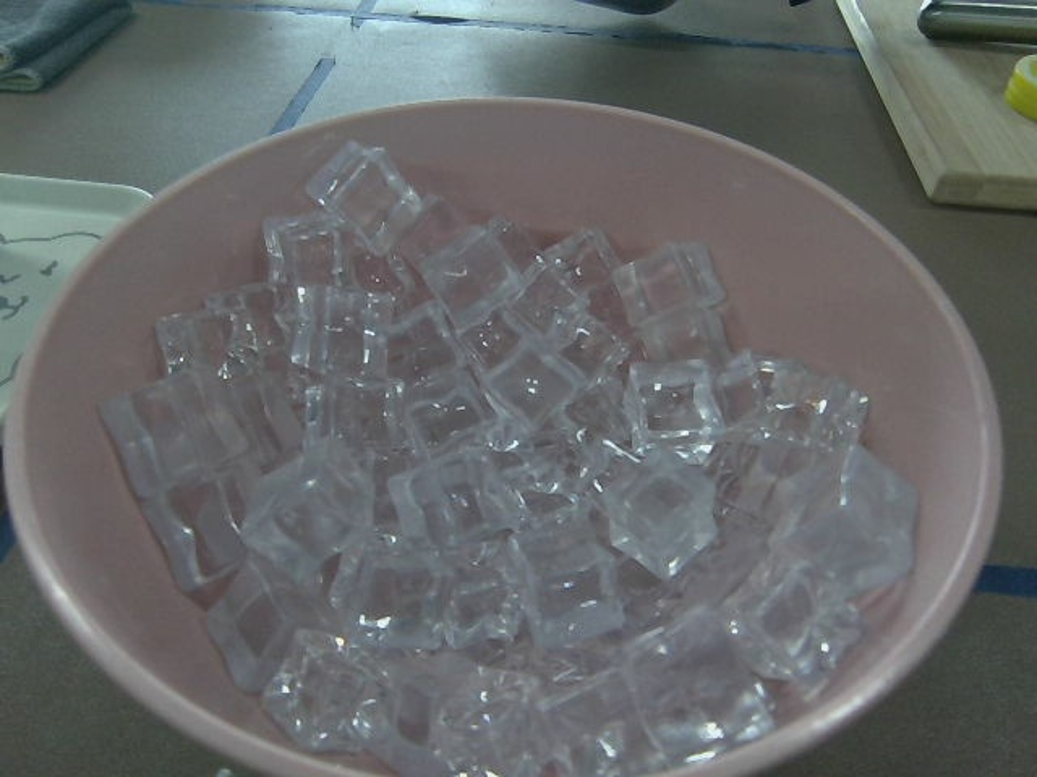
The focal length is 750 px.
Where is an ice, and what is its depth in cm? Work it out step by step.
Pixel: (358, 186)
Opposite edges: (331, 158), (408, 228)
Size in the image = √((408 − 331)² + (228 − 158)²) = 104 px
True size ≈ 3.0 cm
Depth = focal length × true size / size in the image = 750 × 3.0 / 104 = 21.6 cm
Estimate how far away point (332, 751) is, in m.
0.143
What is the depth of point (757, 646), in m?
0.146
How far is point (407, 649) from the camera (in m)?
0.168
